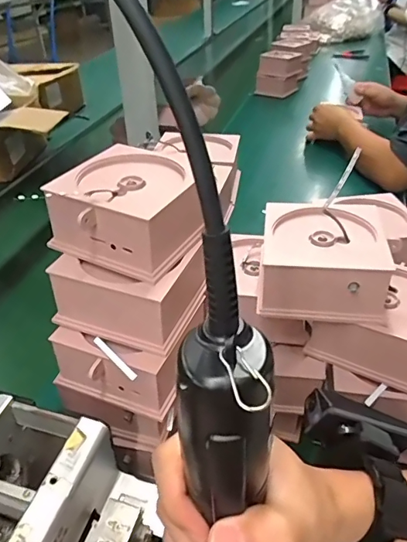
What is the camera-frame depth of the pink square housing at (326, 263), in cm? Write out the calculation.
Opposite edges: (260, 265), (396, 265)
Physical size across the view ≈ 12.4 cm
Size in pixels = 396 − 260 = 136 px
Focal length ≈ 460 px
Depth = focal length × physical size / size in pixels = 460 × 12.4 / 136 = 41.9 cm
